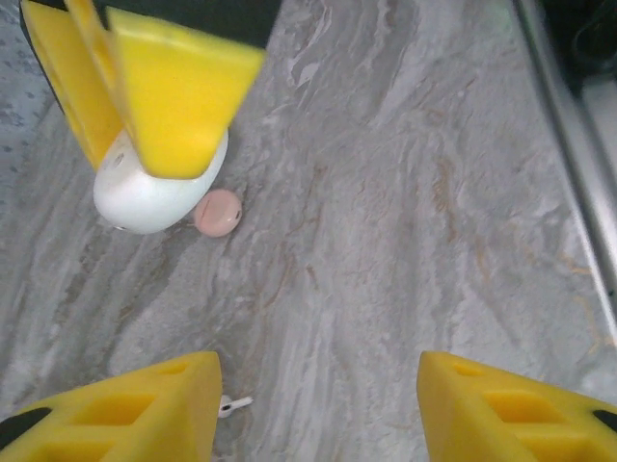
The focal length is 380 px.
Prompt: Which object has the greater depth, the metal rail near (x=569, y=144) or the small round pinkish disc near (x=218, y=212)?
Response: the small round pinkish disc

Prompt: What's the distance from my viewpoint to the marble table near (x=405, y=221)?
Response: about 30.6 cm

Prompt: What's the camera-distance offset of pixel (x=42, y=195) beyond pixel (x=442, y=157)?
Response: about 22.3 cm

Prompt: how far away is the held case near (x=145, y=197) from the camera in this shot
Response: about 10.3 cm

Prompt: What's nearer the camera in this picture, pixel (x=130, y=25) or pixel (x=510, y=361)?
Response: pixel (x=130, y=25)

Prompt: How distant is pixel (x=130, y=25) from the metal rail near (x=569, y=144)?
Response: about 30.7 cm

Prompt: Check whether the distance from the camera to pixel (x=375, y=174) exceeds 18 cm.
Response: yes

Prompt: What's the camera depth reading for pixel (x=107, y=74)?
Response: about 9.0 cm

